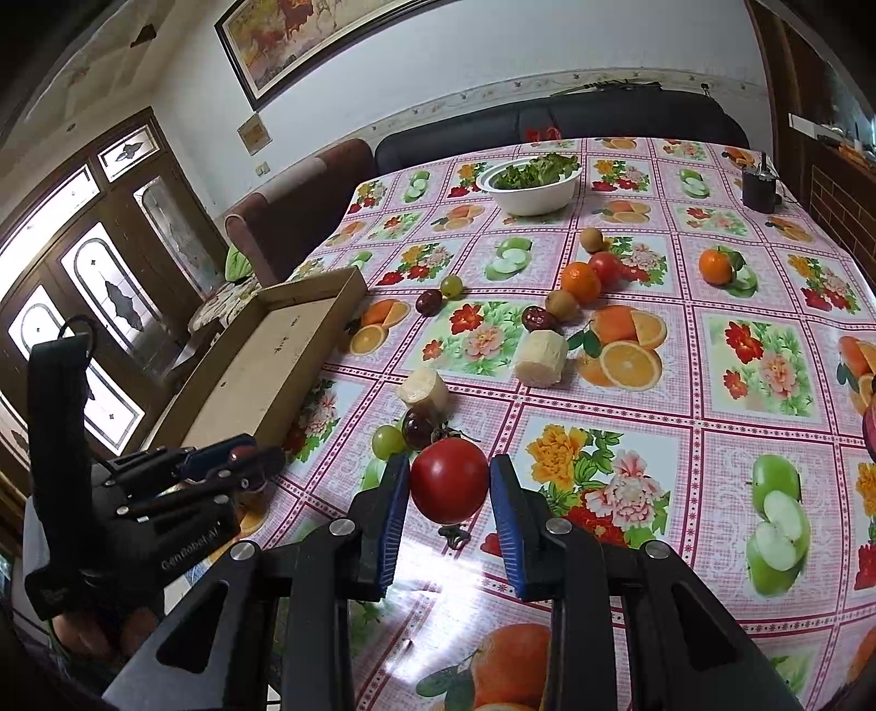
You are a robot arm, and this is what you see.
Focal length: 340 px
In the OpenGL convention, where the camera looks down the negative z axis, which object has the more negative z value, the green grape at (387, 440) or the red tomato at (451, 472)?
The green grape.

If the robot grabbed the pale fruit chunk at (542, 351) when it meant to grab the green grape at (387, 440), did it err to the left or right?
Right.

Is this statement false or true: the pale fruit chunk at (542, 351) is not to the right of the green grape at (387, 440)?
False.

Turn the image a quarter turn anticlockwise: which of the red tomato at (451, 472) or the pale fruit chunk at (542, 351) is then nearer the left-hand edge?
The pale fruit chunk.

